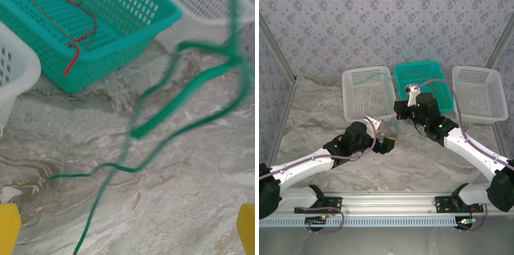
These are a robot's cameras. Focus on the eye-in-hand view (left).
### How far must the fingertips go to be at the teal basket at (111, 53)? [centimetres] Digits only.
21.1

